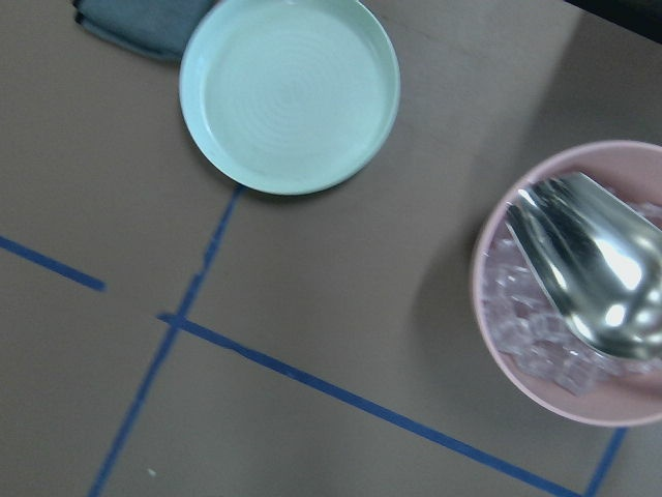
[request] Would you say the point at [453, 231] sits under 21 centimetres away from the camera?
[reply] No
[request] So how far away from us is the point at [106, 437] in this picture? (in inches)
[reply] 16.7 inches
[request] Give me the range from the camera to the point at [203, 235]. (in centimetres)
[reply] 42.5 centimetres
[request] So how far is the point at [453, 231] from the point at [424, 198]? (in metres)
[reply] 0.039 metres
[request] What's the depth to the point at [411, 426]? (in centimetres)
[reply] 42.4 centimetres
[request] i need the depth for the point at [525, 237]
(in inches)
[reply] 14.1 inches
